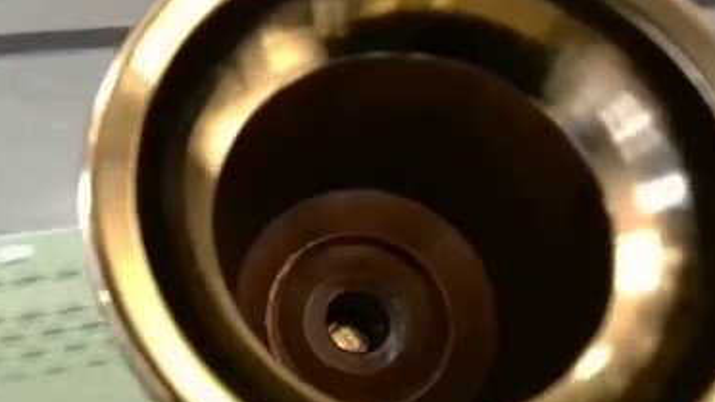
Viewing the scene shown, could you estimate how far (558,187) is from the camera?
0.09m

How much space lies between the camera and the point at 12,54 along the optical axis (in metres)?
1.51

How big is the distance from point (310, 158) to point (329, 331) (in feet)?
0.09

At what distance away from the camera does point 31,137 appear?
1400 mm

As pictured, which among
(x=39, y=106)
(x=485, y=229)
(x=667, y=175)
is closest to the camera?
(x=667, y=175)

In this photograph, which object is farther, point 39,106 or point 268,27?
point 39,106

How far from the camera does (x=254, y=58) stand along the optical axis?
0.245 feet

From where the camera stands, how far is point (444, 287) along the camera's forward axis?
0.10 metres

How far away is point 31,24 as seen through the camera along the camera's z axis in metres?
1.58

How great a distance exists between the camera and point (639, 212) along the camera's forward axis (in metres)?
0.08

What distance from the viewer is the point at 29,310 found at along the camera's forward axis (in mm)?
238

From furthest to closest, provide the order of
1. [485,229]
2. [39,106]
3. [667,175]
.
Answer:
[39,106] > [485,229] > [667,175]

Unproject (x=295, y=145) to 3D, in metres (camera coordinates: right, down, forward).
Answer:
(-0.009, -0.008, 0.087)

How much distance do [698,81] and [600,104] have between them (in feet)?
0.04

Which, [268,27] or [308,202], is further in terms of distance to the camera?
[308,202]

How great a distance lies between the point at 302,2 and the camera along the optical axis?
2.96 inches

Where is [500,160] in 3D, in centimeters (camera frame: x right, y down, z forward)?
(1.9, -0.6, 9.0)

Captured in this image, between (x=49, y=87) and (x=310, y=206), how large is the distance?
1618mm

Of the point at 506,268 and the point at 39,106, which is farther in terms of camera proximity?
the point at 39,106

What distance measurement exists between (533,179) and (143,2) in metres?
1.85

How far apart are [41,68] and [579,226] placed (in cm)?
169.8

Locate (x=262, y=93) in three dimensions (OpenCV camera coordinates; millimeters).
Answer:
(-12, -13, 77)

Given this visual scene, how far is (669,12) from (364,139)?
1.56 inches
